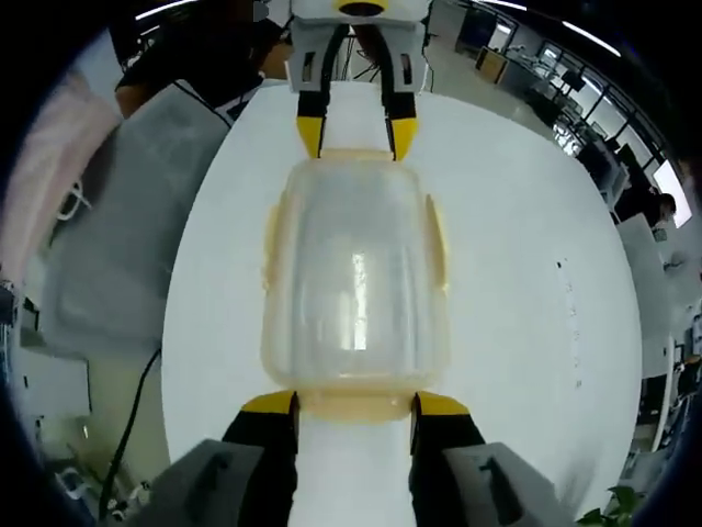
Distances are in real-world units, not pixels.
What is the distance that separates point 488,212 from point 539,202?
6.80 inches

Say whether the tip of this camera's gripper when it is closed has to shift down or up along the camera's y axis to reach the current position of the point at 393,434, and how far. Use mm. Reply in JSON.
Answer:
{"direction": "down", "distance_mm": 101}

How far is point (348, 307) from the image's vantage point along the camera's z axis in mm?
191

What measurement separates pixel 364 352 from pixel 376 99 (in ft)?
1.634

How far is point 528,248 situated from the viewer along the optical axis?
284 millimetres

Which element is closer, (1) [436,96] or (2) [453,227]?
(2) [453,227]

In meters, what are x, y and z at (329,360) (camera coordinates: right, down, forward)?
(-0.019, 0.063, 0.172)

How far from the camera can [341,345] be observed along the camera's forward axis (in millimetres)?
178

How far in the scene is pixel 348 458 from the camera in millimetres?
182

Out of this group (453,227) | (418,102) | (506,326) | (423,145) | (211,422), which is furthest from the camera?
(418,102)

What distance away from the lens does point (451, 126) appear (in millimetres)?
374

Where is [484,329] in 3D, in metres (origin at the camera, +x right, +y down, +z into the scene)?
(0.154, 0.059, 0.236)

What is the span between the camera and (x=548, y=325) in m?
0.244

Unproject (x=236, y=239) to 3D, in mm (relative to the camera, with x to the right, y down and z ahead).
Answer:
(-142, -48, 251)

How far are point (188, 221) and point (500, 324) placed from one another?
43.7 centimetres

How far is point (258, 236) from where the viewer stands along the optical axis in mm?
255

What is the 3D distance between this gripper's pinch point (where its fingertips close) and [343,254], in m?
0.113

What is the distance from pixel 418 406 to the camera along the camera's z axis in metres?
0.089

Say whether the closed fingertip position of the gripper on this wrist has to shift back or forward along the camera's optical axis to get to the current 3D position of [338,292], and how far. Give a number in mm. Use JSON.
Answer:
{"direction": "forward", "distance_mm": 68}

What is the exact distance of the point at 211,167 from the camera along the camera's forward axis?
0.292 meters

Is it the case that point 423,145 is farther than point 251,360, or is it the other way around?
point 423,145

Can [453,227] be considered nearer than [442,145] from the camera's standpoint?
Yes

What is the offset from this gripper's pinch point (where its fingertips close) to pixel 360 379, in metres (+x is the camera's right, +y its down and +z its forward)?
(-0.006, 0.022, 0.039)

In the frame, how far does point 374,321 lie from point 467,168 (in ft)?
1.047

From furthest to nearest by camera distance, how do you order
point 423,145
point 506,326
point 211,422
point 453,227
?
1. point 423,145
2. point 453,227
3. point 506,326
4. point 211,422

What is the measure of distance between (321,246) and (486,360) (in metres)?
0.222

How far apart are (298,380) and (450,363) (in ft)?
0.517
